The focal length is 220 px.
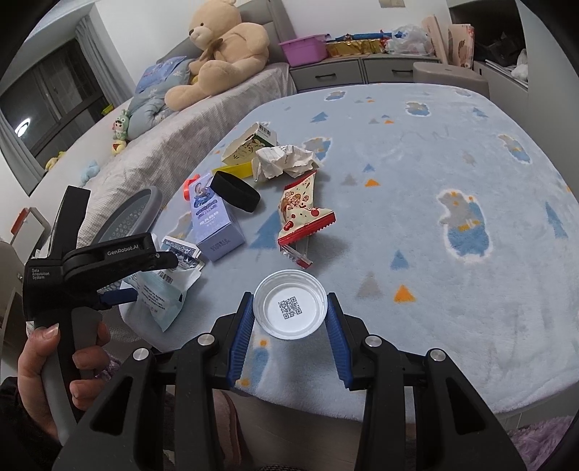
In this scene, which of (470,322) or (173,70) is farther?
(173,70)

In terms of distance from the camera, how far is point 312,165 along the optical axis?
24.5 centimetres

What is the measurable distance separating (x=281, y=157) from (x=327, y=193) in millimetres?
68

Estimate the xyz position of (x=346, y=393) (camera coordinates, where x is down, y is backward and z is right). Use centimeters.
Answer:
(9.7, -11.6, 3.6)

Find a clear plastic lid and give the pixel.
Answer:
[290,308]

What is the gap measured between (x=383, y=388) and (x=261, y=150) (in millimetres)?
250

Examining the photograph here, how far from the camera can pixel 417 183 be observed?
0.206 metres

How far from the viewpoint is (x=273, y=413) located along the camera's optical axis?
18.19 inches

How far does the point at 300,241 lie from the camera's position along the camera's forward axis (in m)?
0.180

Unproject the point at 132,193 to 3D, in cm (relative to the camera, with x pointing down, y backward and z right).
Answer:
(-14.6, -53.1, -47.1)

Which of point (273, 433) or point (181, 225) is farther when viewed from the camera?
point (273, 433)

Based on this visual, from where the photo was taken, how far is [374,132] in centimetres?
29.6

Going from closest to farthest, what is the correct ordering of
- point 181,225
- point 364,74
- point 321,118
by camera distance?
point 181,225
point 321,118
point 364,74

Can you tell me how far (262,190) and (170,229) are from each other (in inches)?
6.08

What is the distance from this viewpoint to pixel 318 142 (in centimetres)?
32.2

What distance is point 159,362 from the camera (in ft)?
0.213

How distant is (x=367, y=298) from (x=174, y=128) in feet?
2.672

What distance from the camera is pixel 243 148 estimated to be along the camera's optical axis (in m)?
0.275
